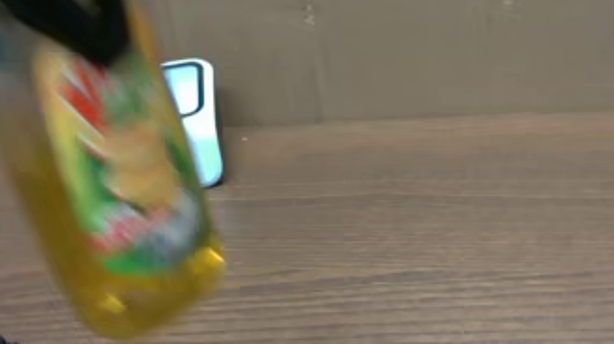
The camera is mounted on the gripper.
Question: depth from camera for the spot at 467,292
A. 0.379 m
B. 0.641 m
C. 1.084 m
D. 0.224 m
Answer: A

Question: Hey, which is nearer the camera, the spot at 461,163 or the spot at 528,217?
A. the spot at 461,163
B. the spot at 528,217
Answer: B

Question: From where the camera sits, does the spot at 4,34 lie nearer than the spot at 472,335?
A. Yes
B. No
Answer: A

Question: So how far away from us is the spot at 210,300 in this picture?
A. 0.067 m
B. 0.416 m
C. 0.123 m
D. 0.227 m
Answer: B

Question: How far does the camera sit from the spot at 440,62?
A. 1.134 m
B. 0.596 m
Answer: B

